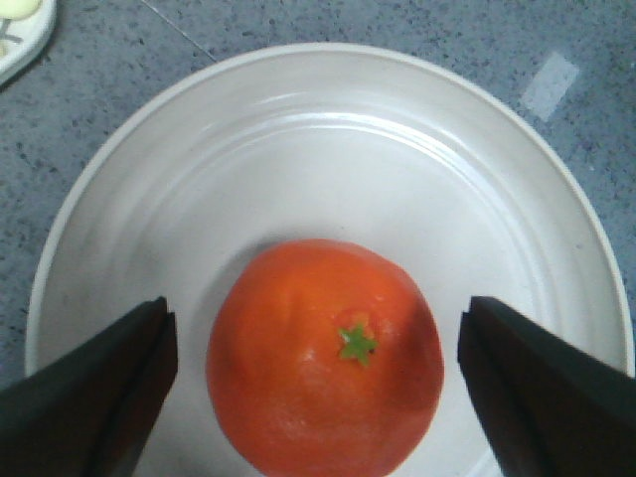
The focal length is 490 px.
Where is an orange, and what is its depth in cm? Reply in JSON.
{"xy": [326, 356], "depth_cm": 12.1}
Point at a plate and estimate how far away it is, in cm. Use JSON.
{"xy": [328, 129], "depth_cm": 20.0}
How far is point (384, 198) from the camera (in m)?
0.20
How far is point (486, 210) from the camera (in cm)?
20.6
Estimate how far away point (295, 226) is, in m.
0.19
